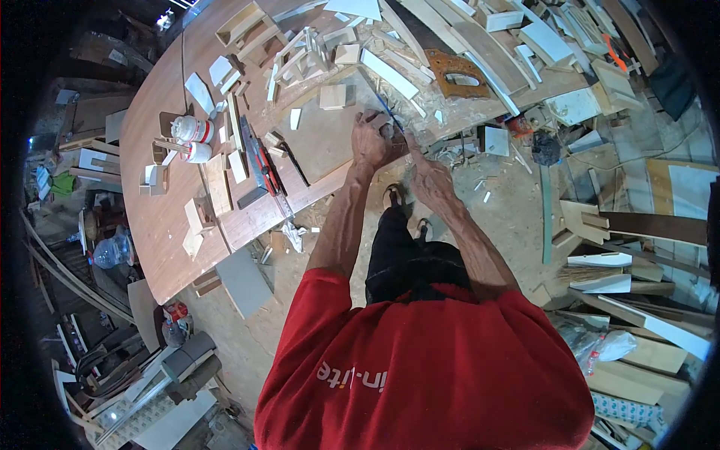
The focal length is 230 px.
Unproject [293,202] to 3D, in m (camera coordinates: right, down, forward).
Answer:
(-0.196, -0.075, 0.548)

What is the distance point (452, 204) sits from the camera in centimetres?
38.4

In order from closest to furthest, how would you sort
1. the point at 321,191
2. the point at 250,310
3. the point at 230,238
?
the point at 321,191
the point at 230,238
the point at 250,310

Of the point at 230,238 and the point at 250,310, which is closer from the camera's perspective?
the point at 230,238

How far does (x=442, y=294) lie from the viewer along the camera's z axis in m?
0.39

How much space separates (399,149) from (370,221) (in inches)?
32.34

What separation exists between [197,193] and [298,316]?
2.057ft

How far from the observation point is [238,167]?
539mm

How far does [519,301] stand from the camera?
30.7 cm

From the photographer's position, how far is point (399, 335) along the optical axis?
0.25 m

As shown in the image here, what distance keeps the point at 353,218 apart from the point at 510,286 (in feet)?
0.95

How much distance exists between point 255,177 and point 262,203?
74mm

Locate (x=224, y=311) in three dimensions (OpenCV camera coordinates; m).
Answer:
(-1.322, 0.707, 1.669)

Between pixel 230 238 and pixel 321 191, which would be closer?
pixel 321 191

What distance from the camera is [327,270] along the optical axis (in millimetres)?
341

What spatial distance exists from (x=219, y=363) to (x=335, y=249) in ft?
8.24

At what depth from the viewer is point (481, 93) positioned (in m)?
0.39

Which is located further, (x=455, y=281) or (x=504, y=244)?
(x=504, y=244)

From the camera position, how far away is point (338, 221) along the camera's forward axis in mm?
373

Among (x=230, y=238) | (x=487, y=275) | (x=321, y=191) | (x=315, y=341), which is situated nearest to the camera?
(x=315, y=341)

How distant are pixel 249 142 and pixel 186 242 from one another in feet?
1.44

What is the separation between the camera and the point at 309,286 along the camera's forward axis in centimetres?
32.1

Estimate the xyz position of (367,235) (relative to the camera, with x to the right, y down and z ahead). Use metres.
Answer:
(-0.027, 0.014, 1.282)
